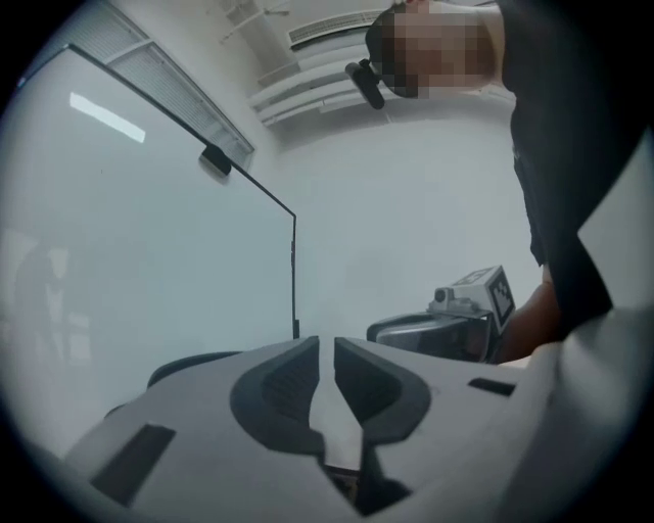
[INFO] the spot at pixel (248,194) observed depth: 56.0 cm
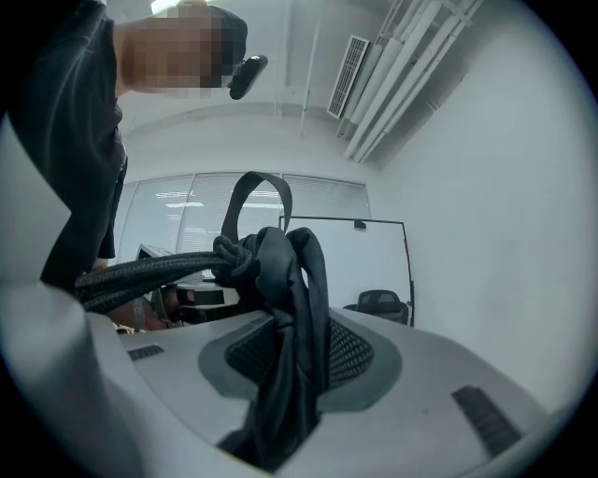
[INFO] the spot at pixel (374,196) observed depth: 173.4 cm
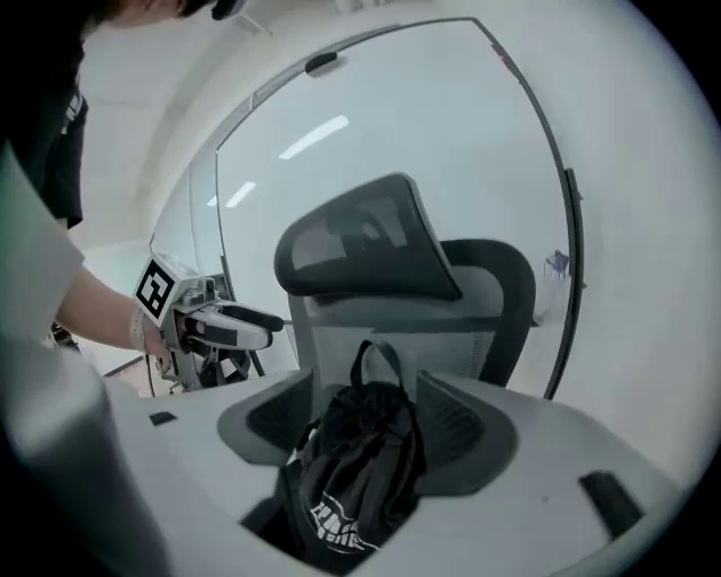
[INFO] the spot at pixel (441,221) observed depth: 33.4 cm
